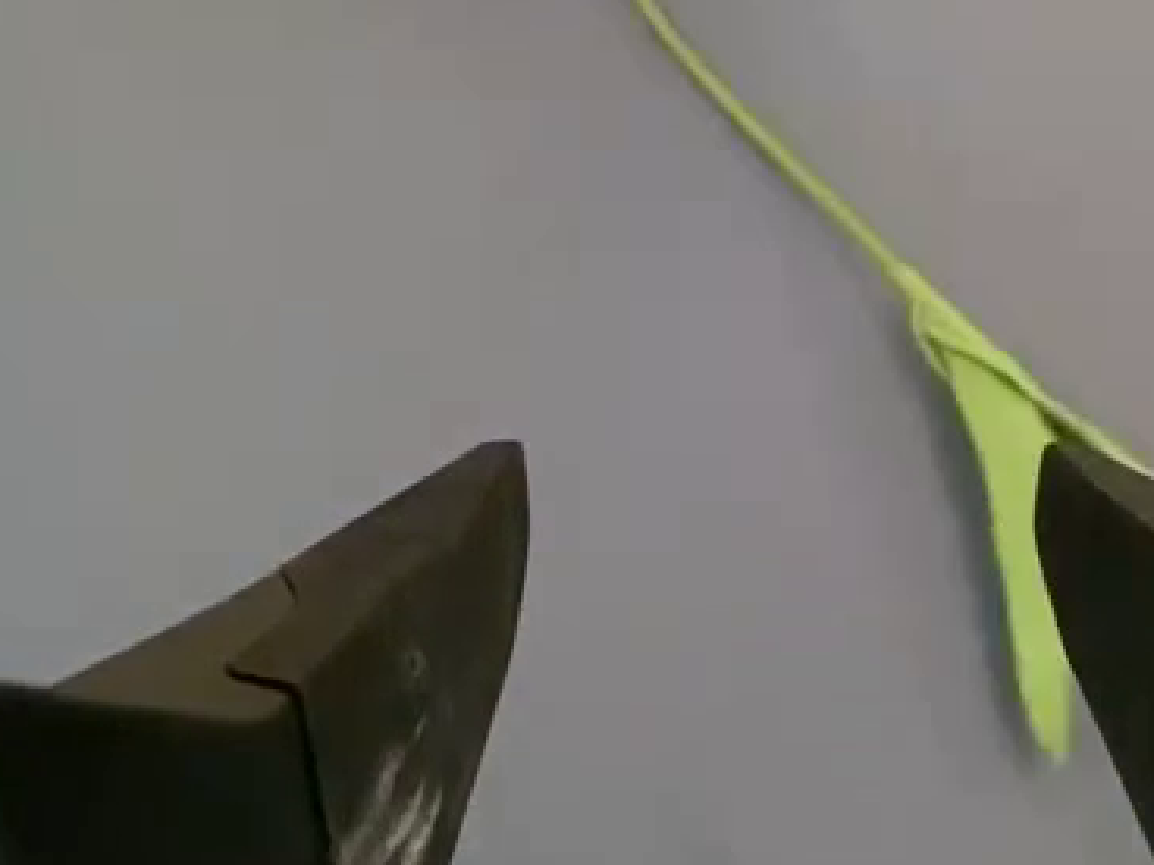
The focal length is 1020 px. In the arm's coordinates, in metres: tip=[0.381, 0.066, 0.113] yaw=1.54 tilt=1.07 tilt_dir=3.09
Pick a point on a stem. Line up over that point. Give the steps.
Stem: pixel (838, 220)
Spot straight below the gripper: (731, 810)
Gap right in the picture ≈ 0.033 m
Gap up in the picture ≈ 0.158 m
Picture right, in the arm's axes = (cos(yaw), sin(yaw)) = (cos(1.54), sin(1.54)) = (0.031, 1.000)
Picture up, in the arm's axes = (-sin(yaw), cos(yaw)) = (-1.000, 0.031)
Move = gap right × picture right + gap up × picture up = 0.033 × (0.031, 1.000) + 0.158 × (-1.000, 0.031) = (-0.157, 0.038) m
New position = tip + move = (0.381, 0.066) + (-0.157, 0.038) = (0.224, 0.104) m
Distance to move = √((-0.157)² + 0.038²) = 0.162 m
Lined up before the move (within 0.02 m)? 0.162 ≥ 0.02, so no
